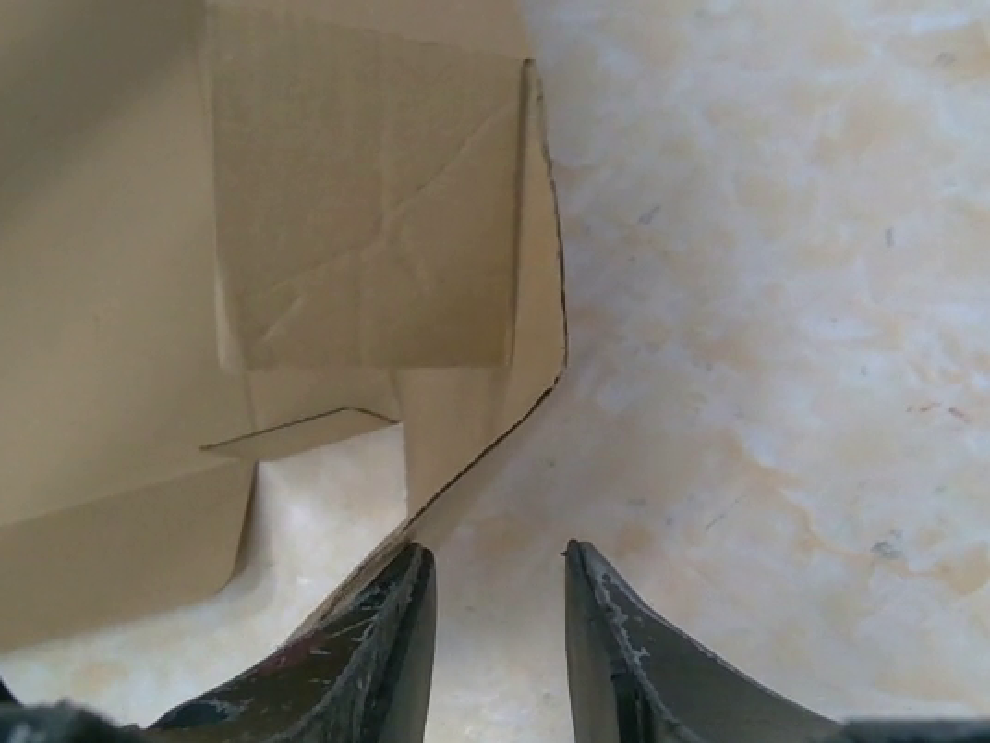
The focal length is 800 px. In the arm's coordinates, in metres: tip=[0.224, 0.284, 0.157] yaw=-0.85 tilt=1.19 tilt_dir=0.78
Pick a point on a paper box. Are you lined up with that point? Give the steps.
Paper box: pixel (148, 239)
Spot straight below the gripper: (568, 629)
Error right in the picture ≈ -0.182 m
Error up in the picture ≈ 0.170 m
Picture right, in the arm's axes = (cos(yaw), sin(yaw)) = (cos(-0.85), sin(-0.85)) = (0.660, -0.751)
Picture up, in the arm's axes = (-sin(yaw), cos(yaw)) = (0.751, 0.660)
Move = error right * picture right + error up * picture up = -0.182 * (0.660, -0.751) + 0.170 * (0.751, 0.660) = (0.008, 0.249) m
New position = tip + move = (0.224, 0.284) + (0.008, 0.249) = (0.232, 0.533) m
Distance to move = sqrt(0.008^2 + 0.249^2) = 0.249 m
Lined up (within 0.02 m)? 0.249 >= 0.02, so no
